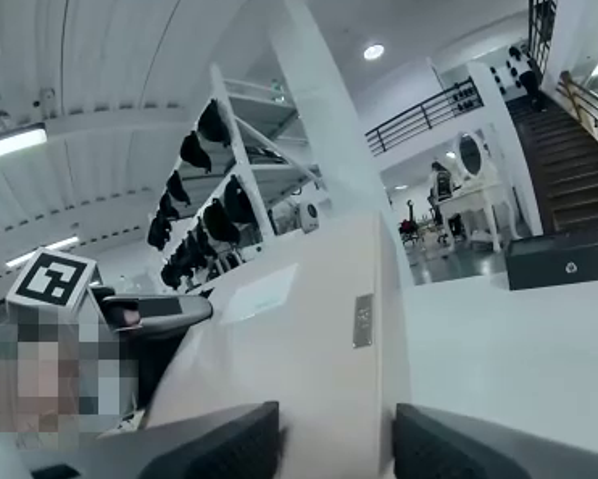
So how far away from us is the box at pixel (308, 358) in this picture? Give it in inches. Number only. 4.4
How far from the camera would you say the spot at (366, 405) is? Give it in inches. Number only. 3.3
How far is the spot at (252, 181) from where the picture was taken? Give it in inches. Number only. 44.5
